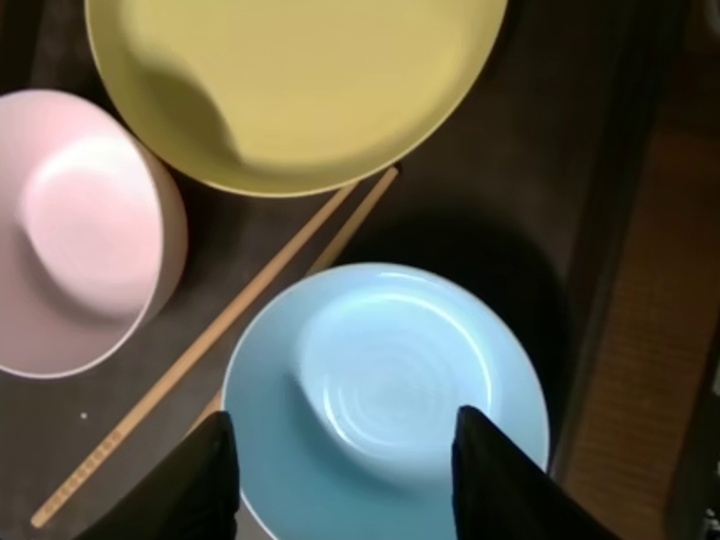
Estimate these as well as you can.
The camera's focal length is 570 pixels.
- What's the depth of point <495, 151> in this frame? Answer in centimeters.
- Approximately 24.1 centimetres.
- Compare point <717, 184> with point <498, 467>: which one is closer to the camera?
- Point <498, 467> sits closer.
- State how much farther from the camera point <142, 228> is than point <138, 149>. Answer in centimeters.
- Point <142, 228> sits 5.0 centimetres further back.
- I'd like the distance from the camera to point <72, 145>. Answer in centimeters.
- It's roughly 26.2 centimetres from the lens.
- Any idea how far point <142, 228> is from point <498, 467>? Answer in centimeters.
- Approximately 23.6 centimetres.
